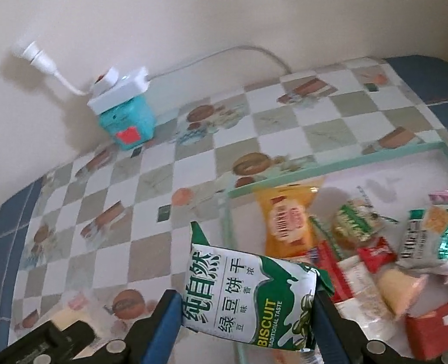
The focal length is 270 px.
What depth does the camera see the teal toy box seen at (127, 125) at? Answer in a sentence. The camera's distance to the teal toy box seen at (127, 125) comes out to 17.2 in.
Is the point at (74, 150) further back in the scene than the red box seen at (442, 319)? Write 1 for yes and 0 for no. 1
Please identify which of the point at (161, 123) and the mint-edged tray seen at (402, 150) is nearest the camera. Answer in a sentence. Looking at the point at (161, 123) and the mint-edged tray seen at (402, 150), what sits nearer the lens is the mint-edged tray seen at (402, 150).
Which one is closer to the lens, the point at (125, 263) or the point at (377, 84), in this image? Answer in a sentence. Measured from the camera, the closer of the point at (125, 263) and the point at (377, 84) is the point at (125, 263).
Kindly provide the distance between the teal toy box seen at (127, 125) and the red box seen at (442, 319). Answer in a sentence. Measured point to point, the teal toy box seen at (127, 125) and the red box seen at (442, 319) are 19.8 in apart.
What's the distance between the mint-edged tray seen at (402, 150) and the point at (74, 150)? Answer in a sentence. Measured in 3D, the distance from the mint-edged tray seen at (402, 150) to the point at (74, 150) is 24.7 in.
